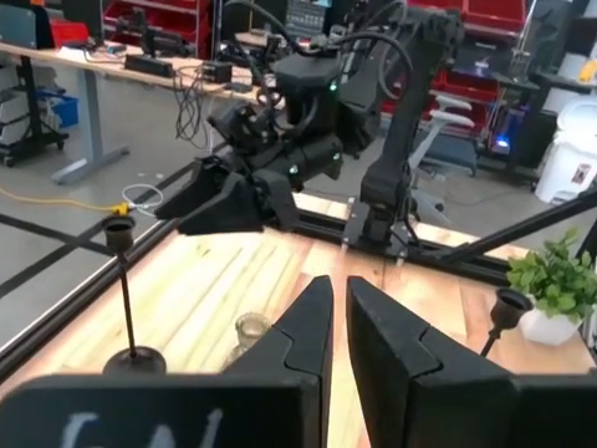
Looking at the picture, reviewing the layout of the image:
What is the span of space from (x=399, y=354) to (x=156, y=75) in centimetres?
238.4

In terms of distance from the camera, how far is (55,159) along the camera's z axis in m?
2.934

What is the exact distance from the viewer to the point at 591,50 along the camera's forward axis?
3.404 m

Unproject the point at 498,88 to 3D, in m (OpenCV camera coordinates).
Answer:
(1.911, -1.291, 3.818)

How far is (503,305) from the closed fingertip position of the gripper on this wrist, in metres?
0.297

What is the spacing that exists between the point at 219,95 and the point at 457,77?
2803 mm

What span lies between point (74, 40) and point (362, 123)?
2.631 metres

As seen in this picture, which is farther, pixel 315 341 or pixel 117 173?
pixel 117 173

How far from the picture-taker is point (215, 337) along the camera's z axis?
1.761 feet

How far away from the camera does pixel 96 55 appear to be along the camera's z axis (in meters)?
2.317

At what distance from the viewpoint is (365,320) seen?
8.2 cm

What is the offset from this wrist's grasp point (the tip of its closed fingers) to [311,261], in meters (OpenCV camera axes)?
(0.012, 0.048, 0.613)

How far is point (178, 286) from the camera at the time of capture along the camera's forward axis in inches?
24.18

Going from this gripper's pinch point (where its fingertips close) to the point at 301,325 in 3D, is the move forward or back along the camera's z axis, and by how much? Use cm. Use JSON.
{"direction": "back", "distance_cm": 3.4}

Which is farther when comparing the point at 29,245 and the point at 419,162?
the point at 419,162

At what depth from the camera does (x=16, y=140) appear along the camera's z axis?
9.080 feet

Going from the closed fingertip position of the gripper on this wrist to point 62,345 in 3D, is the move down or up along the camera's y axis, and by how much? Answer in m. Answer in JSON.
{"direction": "down", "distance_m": 0.128}

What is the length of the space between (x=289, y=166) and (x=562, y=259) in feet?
1.456

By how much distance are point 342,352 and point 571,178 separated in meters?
3.858

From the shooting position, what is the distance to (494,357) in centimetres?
57.5

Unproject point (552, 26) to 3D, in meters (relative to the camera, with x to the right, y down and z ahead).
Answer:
(2.335, -1.809, 3.646)

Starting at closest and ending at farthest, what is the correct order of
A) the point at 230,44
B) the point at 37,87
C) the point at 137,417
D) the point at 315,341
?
the point at 137,417 < the point at 315,341 < the point at 230,44 < the point at 37,87

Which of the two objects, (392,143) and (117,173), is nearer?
(392,143)

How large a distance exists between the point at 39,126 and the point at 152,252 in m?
2.832

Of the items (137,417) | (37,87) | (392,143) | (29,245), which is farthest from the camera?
(37,87)

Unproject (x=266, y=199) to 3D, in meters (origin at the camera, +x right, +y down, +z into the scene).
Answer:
(-0.029, -0.022, 0.365)

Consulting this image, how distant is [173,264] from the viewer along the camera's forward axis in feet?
2.172
